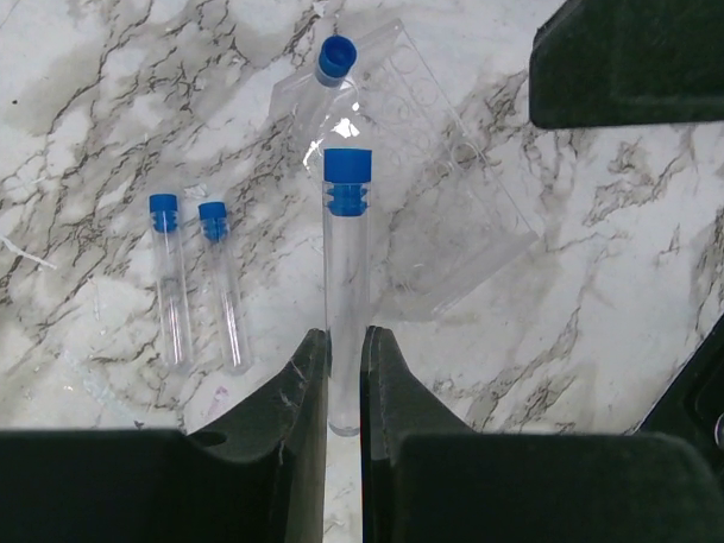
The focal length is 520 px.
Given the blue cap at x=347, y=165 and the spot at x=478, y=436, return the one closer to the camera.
the spot at x=478, y=436

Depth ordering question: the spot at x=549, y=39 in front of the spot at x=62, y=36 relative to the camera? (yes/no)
yes

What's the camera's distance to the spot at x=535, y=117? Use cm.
8.0 cm

